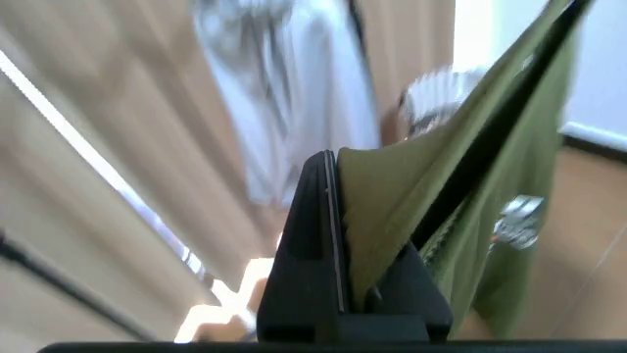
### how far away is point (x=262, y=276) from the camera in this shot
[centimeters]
121.2

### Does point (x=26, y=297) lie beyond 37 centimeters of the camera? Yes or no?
Yes.

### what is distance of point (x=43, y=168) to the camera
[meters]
0.740

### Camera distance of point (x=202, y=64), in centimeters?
84.4

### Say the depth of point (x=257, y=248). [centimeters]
123.2

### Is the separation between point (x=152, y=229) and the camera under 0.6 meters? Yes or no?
No.

